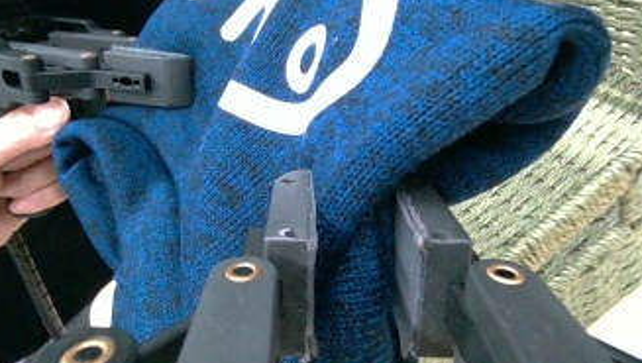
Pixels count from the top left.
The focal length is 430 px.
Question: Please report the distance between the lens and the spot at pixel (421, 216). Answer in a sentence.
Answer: From the lens, the spot at pixel (421, 216) is about 3.1 in away.

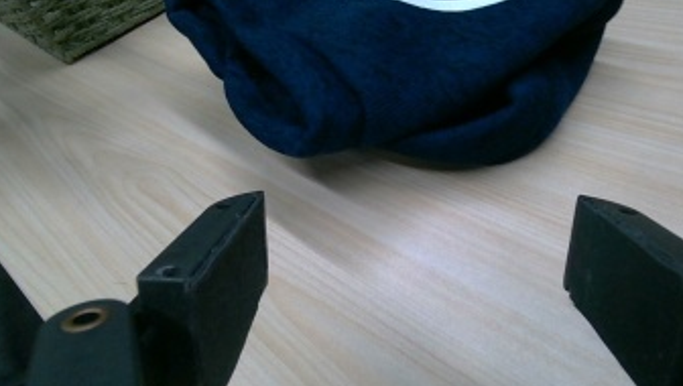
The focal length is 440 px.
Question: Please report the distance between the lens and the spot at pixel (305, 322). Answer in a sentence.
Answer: From the lens, the spot at pixel (305, 322) is about 6.5 in away.

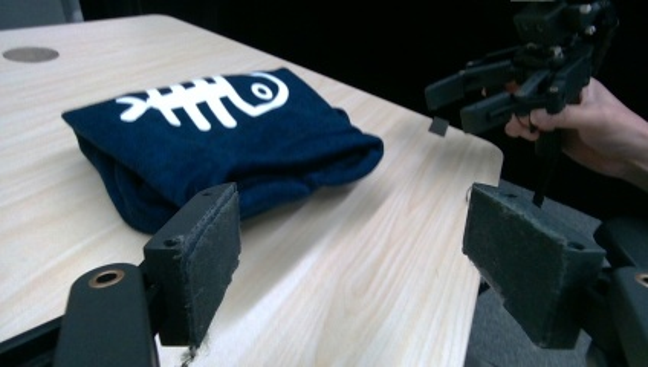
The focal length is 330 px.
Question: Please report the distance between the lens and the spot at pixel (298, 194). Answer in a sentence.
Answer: From the lens, the spot at pixel (298, 194) is about 8.7 in away.

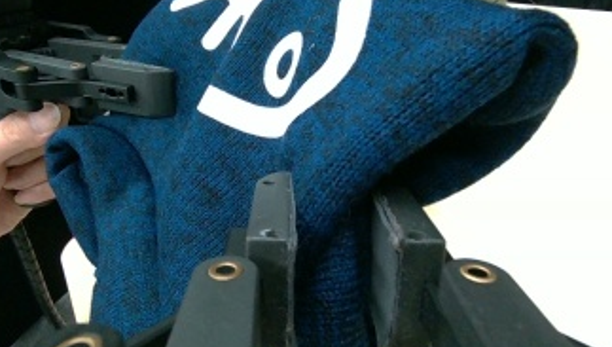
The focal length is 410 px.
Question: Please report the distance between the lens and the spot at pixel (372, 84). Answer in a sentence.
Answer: From the lens, the spot at pixel (372, 84) is about 3.5 in away.

